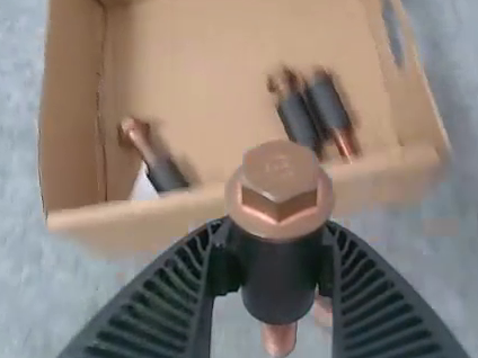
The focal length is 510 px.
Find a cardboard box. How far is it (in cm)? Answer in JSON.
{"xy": [182, 2], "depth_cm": 36.9}
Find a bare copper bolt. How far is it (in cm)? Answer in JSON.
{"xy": [277, 337], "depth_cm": 13.7}
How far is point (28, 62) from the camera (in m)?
0.36
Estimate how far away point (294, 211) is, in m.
0.10
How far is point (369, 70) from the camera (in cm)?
33.7
